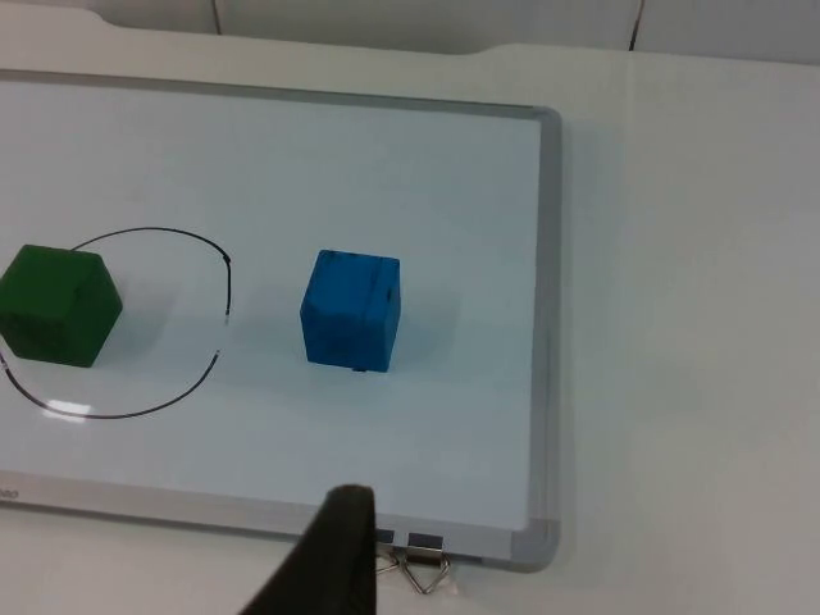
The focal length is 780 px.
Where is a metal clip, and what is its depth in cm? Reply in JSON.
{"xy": [423, 566], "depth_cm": 39.5}
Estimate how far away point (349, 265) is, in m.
0.453
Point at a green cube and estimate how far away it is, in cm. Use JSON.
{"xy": [58, 306], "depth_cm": 43.5}
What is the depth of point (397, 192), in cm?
57.2
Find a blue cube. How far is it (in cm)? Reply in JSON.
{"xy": [352, 309], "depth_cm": 43.2}
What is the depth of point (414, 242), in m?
0.538
